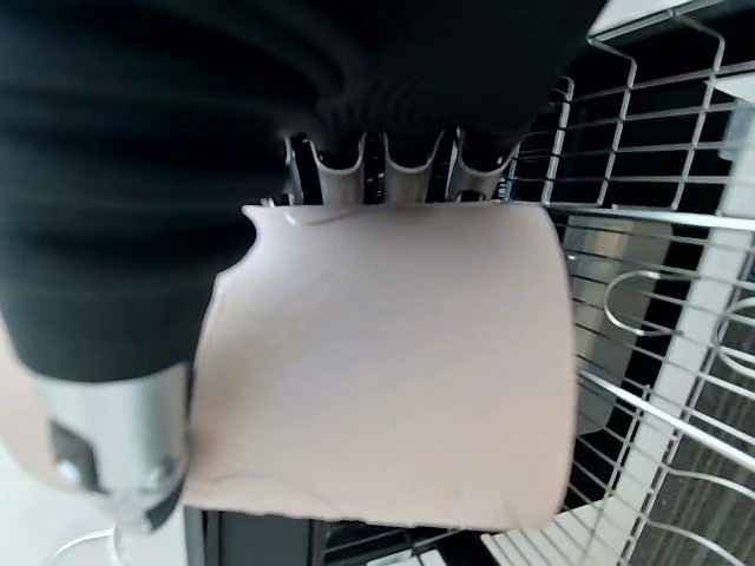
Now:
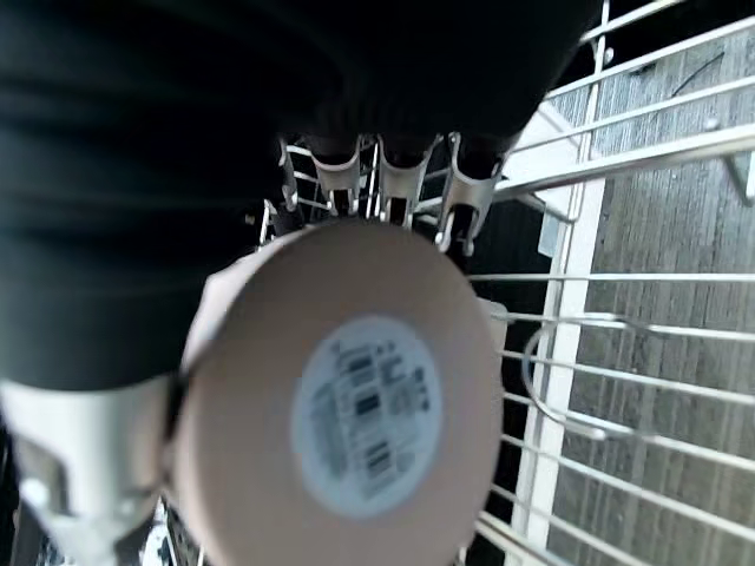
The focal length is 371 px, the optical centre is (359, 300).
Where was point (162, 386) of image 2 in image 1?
on the gripper
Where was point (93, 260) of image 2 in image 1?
on the gripper
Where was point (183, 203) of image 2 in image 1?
on the gripper
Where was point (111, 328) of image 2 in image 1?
on the gripper
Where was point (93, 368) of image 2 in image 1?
on the gripper
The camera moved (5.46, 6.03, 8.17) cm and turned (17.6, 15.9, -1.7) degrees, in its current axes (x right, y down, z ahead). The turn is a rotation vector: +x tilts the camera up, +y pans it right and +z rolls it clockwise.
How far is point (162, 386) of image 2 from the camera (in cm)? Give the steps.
Match in image 1: it moves with the camera, so can't triangulate
Estimated depth ≈ 6.6 cm
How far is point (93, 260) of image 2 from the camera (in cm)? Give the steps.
Match in image 1: it moves with the camera, so can't triangulate
Estimated depth ≈ 5.0 cm
